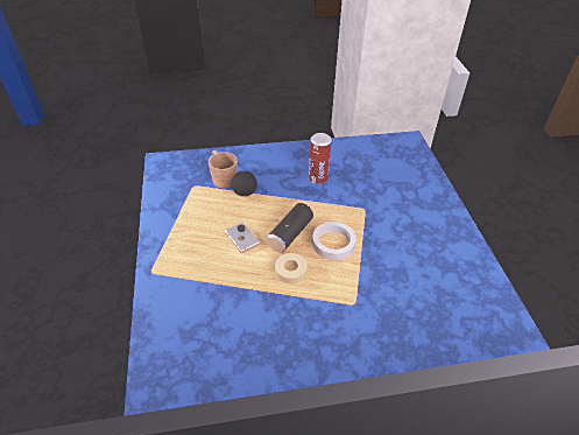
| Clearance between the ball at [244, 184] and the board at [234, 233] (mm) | 82 |
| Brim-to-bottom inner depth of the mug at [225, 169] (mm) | 61 |
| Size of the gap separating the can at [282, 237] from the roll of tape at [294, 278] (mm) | 10 |
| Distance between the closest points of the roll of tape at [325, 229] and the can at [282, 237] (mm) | 25 |
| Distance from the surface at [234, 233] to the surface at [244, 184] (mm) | 134 |
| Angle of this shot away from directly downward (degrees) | 45 |
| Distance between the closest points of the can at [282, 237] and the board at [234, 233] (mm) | 20 |
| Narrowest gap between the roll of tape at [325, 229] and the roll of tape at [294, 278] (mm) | 44 |
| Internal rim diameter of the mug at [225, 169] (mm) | 67 |
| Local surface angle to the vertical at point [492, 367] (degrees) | 90 |
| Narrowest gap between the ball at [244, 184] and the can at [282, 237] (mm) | 119 |
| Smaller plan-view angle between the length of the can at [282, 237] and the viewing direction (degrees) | 32 |
